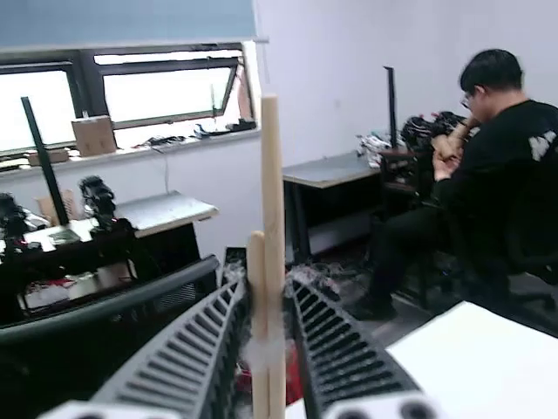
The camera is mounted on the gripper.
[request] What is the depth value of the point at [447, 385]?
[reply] 52.7 centimeters
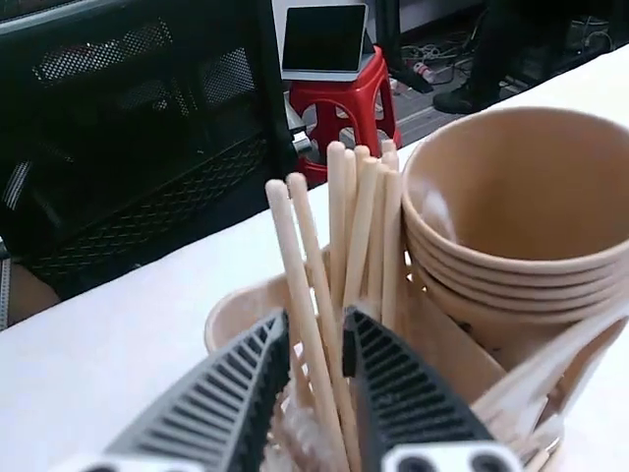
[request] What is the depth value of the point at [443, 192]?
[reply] 17.0 centimeters
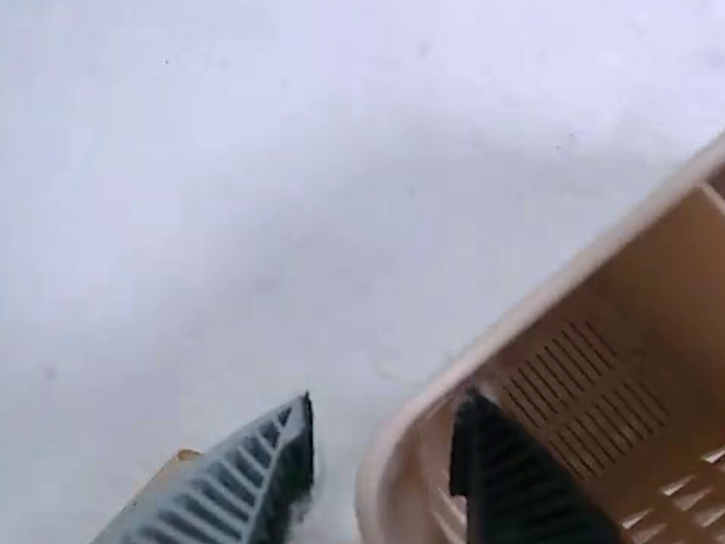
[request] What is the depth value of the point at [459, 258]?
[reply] 24.5 centimeters
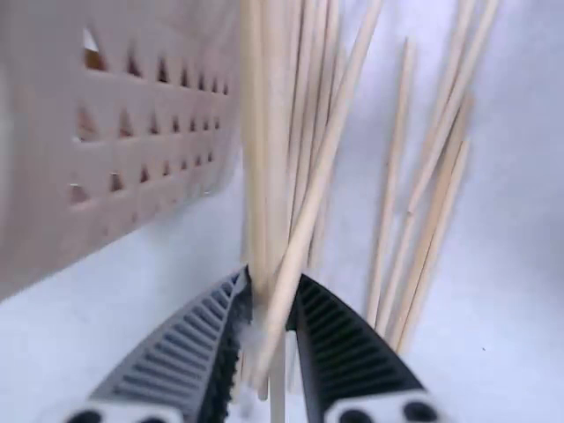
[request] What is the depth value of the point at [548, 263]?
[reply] 20.4 centimeters
